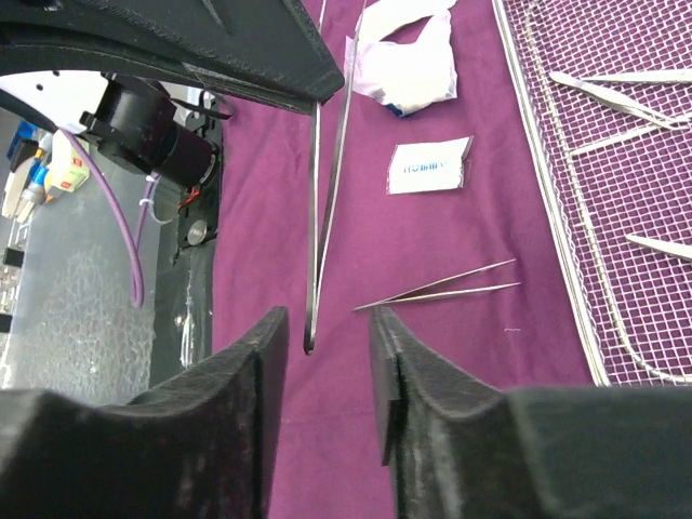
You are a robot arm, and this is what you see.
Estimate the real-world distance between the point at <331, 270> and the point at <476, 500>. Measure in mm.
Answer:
330
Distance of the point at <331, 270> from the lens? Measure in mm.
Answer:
375
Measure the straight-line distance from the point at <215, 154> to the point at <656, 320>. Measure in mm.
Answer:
453
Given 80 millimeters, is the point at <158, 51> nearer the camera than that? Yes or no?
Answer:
no
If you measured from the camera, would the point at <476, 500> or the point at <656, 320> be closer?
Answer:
point at <476, 500>
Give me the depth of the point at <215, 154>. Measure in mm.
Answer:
502
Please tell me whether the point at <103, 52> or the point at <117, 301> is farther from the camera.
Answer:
point at <117, 301>
